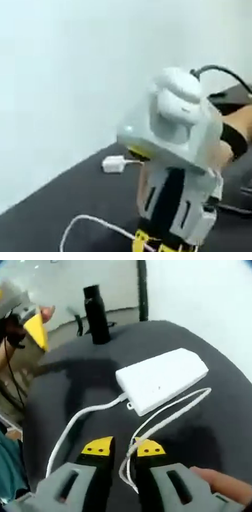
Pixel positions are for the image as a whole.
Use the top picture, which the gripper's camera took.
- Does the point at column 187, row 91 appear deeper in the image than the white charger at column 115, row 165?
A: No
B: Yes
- A
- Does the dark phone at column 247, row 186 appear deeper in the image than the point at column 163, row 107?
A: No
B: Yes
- B
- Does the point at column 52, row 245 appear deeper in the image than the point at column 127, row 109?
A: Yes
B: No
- B
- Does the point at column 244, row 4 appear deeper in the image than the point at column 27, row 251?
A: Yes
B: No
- A
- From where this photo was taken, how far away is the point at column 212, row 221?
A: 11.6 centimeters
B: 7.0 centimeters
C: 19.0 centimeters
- C
